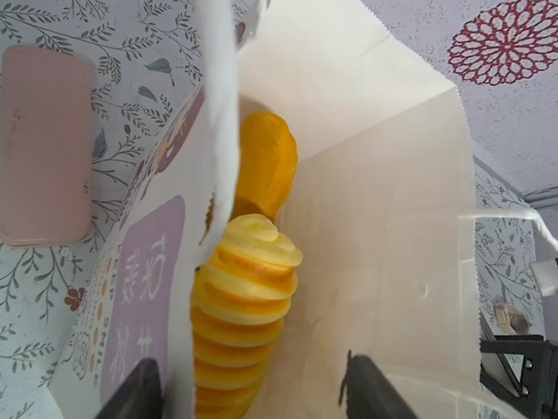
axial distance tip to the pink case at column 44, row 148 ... 219 millimetres
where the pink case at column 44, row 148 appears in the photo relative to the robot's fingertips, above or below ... above
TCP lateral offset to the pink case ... 178 millimetres left
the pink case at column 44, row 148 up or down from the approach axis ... down
